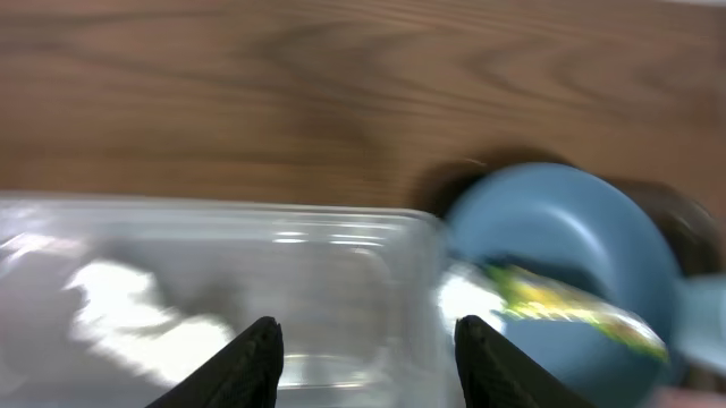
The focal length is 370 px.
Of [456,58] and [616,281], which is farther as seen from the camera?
[456,58]

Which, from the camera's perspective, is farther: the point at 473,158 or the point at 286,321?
the point at 473,158

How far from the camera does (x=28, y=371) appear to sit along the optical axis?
0.260m

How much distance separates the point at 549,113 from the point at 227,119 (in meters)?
0.307

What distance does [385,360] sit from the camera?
11.52 inches

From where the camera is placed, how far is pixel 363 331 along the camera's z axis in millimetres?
295

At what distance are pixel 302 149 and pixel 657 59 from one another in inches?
15.47

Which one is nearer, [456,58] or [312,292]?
[312,292]

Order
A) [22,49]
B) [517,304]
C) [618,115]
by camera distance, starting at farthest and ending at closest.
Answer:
[618,115] > [22,49] > [517,304]

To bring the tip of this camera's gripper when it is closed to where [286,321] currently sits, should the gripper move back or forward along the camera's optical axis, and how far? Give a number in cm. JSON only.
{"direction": "forward", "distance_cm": 19.4}

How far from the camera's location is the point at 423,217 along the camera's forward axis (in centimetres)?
32.5

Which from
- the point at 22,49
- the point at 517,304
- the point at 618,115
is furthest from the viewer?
the point at 618,115

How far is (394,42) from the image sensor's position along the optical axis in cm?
35.7

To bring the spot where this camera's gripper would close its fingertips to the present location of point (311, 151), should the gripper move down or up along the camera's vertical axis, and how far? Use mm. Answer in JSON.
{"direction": "up", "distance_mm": 81}

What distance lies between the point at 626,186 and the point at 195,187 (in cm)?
40.0

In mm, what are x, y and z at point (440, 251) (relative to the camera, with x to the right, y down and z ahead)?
(60, 37, 298)

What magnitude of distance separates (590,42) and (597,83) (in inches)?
1.86

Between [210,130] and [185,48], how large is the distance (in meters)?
0.083

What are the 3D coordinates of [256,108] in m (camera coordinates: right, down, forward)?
(-0.097, -0.086, 0.326)

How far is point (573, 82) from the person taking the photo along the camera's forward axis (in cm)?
37.5

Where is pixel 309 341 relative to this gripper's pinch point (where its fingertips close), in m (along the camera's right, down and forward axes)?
(-0.044, 0.074, 0.193)

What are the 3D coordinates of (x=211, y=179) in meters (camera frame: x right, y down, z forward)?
(-0.129, -0.021, 0.308)

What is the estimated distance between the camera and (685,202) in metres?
0.361

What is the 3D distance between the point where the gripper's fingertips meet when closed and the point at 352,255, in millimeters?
211

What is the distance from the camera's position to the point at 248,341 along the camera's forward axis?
8.0cm

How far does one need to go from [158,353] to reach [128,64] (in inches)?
9.63

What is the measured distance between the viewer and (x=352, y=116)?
33.7cm
